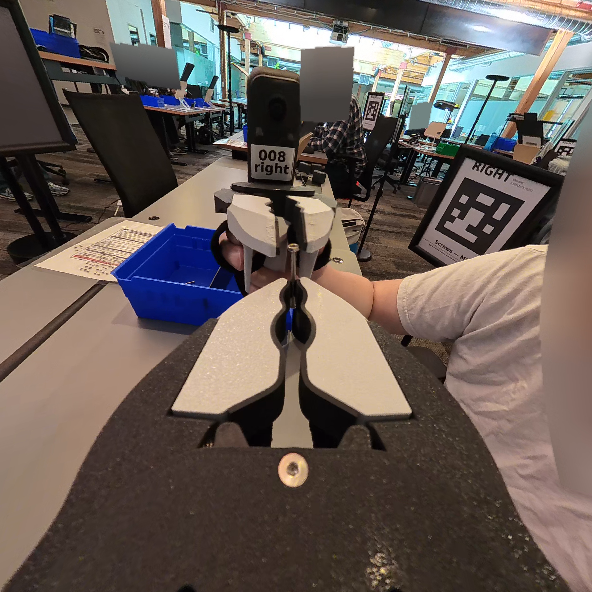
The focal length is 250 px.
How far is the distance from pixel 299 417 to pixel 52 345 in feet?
1.304

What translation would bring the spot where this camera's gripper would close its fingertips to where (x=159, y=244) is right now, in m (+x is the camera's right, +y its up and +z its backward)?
(-0.278, 0.097, -0.364)

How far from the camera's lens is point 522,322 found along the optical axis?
28.6 cm

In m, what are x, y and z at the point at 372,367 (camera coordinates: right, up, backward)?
(0.024, -0.022, -0.077)

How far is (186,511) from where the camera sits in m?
0.044

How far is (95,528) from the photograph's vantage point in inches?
1.64

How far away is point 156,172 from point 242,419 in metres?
1.492

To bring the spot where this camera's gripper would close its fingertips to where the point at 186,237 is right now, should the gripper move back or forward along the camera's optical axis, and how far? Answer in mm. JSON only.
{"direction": "forward", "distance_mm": 418}

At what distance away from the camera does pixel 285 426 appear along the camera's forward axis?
34.3 centimetres

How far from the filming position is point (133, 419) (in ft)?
0.202

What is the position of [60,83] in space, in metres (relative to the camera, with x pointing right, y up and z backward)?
(-3.590, 3.242, -3.793)

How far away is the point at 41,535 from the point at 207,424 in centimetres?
33.6

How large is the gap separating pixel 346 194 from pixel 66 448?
2.342 metres

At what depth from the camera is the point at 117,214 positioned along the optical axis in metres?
2.279

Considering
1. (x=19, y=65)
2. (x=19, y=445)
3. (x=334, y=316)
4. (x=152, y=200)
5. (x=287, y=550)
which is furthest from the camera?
(x=152, y=200)

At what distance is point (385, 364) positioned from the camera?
7.8 cm

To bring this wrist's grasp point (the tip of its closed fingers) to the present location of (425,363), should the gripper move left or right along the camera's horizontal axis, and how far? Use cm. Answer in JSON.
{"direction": "right", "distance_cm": 32.3}

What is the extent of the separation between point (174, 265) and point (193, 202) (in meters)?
0.548

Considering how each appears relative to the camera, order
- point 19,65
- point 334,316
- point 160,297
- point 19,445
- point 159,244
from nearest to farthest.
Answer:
1. point 334,316
2. point 19,445
3. point 160,297
4. point 159,244
5. point 19,65

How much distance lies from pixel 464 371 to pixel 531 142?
120.25 inches

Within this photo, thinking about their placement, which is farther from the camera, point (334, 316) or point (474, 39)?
point (474, 39)

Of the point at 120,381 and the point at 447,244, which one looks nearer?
the point at 120,381

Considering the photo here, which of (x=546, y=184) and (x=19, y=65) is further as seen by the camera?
(x=19, y=65)

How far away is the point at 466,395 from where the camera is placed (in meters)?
0.350

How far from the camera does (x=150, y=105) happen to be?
11.038 ft

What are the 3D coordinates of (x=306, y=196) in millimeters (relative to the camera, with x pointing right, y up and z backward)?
(9, 85, -212)

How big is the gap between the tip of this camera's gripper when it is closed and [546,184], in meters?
0.684
